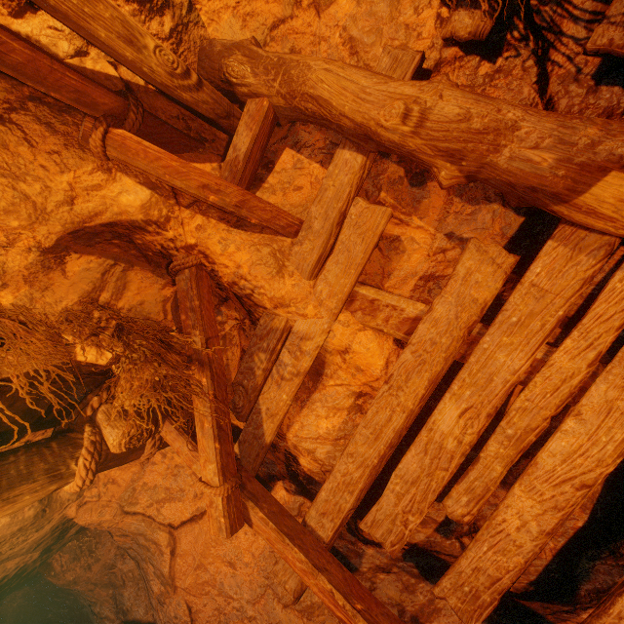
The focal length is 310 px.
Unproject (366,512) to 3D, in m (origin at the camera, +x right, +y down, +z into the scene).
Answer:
(0.39, 1.45, 2.26)

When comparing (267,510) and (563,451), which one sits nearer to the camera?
(563,451)

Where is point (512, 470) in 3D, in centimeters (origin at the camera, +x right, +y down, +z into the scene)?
(120, 95, 188)

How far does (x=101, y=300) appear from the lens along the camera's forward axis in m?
2.21

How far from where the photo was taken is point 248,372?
7.66 feet

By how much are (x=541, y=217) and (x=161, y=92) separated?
240cm

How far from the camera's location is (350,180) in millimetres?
1950

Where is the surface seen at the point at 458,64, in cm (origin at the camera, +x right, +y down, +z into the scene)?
(85, -144, 181)

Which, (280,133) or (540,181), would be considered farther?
(280,133)

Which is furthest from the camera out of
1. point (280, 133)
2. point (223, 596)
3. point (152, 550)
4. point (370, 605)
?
point (152, 550)

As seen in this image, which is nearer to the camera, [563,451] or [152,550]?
[563,451]

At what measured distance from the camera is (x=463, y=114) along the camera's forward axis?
4.59 feet

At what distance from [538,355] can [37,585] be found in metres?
6.25

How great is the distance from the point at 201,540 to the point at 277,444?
1.39 meters

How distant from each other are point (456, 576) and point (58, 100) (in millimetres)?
3343

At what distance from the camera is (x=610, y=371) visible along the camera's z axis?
4.60 feet

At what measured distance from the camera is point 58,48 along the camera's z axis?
5.42ft

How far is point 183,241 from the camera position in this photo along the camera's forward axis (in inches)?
82.1

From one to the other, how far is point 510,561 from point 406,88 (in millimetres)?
2432

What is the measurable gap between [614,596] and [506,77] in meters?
2.64

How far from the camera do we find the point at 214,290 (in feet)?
7.94

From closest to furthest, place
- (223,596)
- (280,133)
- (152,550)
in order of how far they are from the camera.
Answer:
(280,133) < (223,596) < (152,550)

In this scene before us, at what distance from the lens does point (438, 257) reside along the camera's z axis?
2.03m
